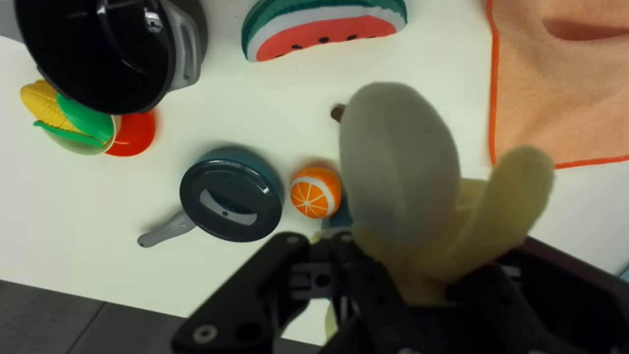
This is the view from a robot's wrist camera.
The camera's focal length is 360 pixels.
Operator: Which has the larger depth value, the point at (x=545, y=192) or the point at (x=190, y=289)?
Options: the point at (x=545, y=192) | the point at (x=190, y=289)
Robot: the point at (x=190, y=289)
Operator: Does the point at (x=548, y=107) appear deeper in the image than the point at (x=587, y=19)?
Options: Yes | No
Robot: Yes
Operator: Any idea how far the point at (x=587, y=19) is from the point at (x=231, y=95)?
Options: 30cm | 18cm
Robot: 30cm
Operator: Distance from camera to the point at (x=293, y=194): does it exceed 30cm?
Options: Yes | No
Robot: Yes
Operator: What's the camera depth reading for the point at (x=231, y=95)?
Options: 59cm | 35cm
Robot: 35cm
Operator: Depth of the point at (x=432, y=73) from the viewer?
Options: 79cm | 32cm | 21cm | 50cm
Robot: 32cm
